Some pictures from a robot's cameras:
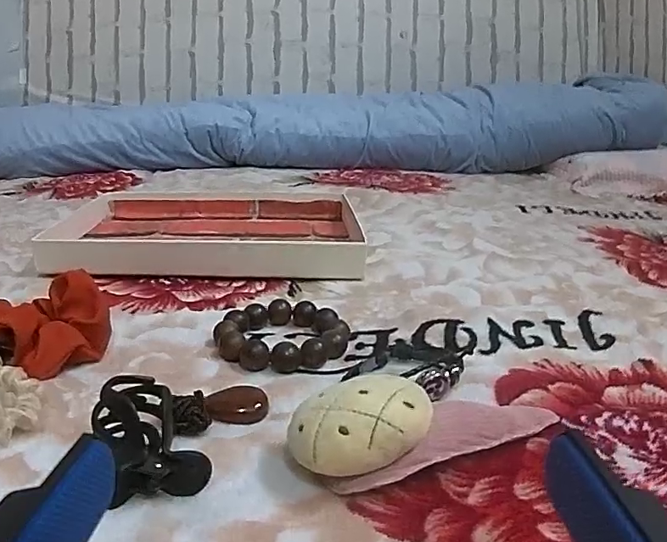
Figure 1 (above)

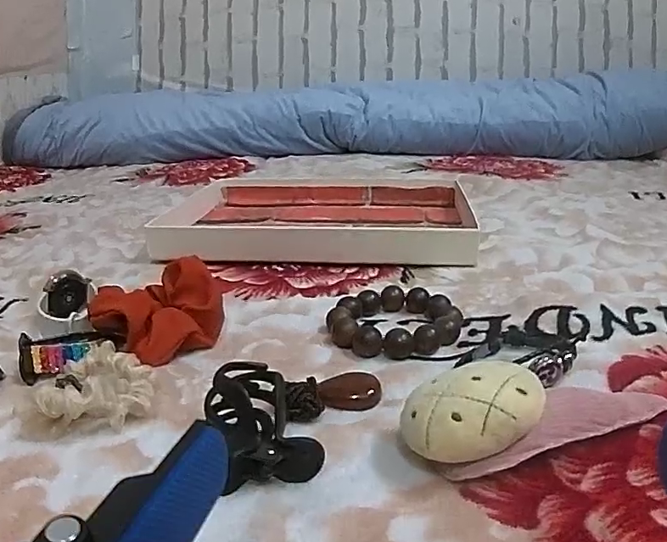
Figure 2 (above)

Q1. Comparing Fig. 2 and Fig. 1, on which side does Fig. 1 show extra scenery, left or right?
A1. right

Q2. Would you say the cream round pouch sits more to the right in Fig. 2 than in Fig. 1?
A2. yes

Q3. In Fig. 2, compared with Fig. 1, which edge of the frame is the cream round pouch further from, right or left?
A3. left

